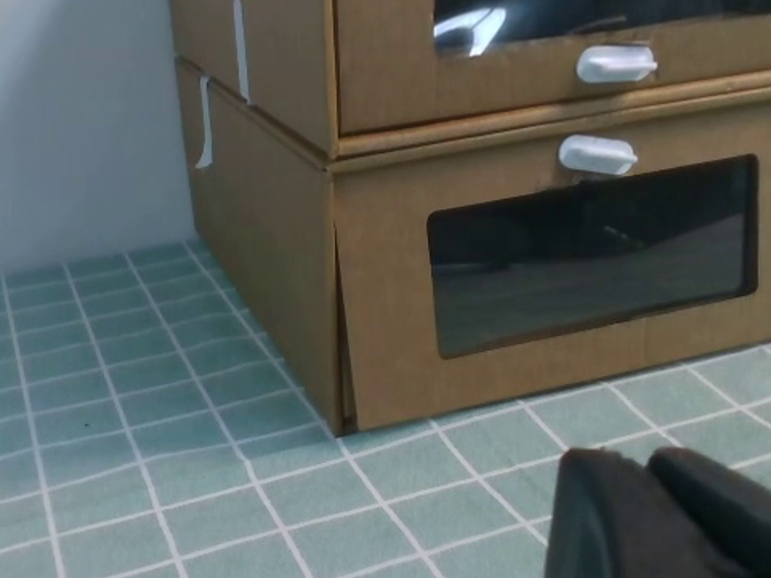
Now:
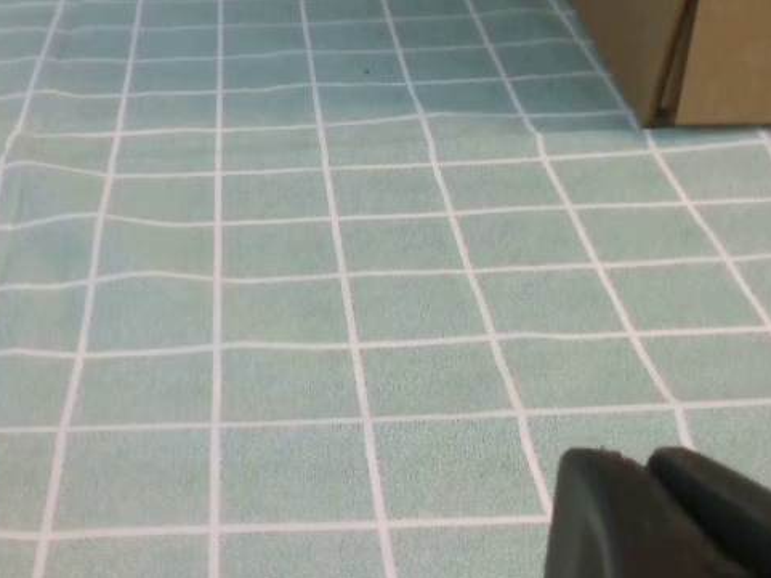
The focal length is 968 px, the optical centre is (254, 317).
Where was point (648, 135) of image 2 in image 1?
[341, 443]
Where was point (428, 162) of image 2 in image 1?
[152, 508]
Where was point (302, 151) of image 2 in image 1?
[28, 522]
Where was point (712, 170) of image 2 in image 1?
[399, 466]
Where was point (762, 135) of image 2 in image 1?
[433, 424]
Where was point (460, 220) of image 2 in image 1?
[186, 564]
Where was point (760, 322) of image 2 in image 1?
out of view
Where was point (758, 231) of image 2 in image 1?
[445, 519]
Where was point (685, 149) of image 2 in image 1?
[373, 451]
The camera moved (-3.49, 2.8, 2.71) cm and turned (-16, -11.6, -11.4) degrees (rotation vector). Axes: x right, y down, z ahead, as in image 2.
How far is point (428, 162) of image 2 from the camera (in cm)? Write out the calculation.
In image 1: (152, 508)
Lens distortion: small
Without the rotation = (152, 508) rotated by (16, 11.6, 11.4) degrees = (340, 232)
Shift in x = 340 - 428 = -88 px
Pixels from centre = 340 - 254 = 86 px
Depth = (focal length * move right - pixels from centre * move ahead) / shift = (968 * (-3.49) - 86 * 2.71) / (-88) = (-3378.32 - 233.06) / (-88) = -3611.38 / (-88) = 41.0 cm
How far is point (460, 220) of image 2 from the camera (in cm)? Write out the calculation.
In image 1: (186, 564)
Lens distortion: small
Without the rotation = (186, 564) rotated by (16, 11.6, 11.4) degrees = (362, 291)
Shift in x = 362 - 460 = -98 px
Pixels from centre = 362 - 254 = 108 px
Depth = (focal length * move right - pixels from centre * move ahead) / shift = (968 * (-3.49) - 108 * 2.71) / (-98) = (-3378.32 - 292.68) / (-98) = -3671 / (-98) = 37.5 cm
